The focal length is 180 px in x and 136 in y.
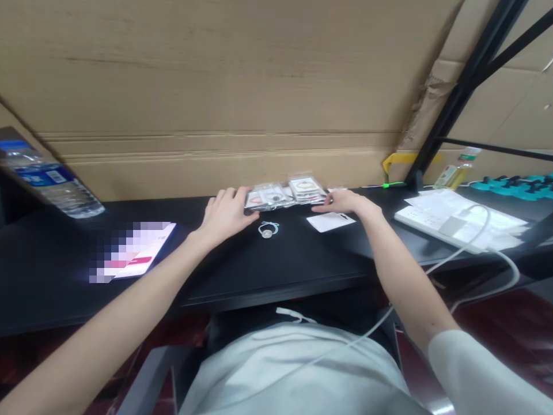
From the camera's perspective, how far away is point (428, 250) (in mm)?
338

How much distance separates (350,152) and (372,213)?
340 mm

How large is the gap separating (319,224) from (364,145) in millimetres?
362

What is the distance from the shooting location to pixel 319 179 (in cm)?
56.7

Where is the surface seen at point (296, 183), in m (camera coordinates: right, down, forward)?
(0.062, -0.097, 0.534)

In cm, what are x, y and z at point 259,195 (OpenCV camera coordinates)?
(-4.8, -4.6, 53.3)

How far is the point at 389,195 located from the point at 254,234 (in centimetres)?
48.1

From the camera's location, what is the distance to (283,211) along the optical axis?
48.9 centimetres

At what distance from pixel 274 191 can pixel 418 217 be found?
40.1cm

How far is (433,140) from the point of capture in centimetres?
47.5

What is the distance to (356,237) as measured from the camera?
0.395m

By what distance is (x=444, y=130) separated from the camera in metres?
0.445

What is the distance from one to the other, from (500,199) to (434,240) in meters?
0.496

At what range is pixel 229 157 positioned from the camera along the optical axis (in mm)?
508

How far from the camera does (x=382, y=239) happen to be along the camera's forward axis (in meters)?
0.271

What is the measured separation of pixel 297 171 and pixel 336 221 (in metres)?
0.240

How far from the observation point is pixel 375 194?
0.582 meters

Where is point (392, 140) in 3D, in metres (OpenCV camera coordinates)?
(0.369, -0.281, 0.510)
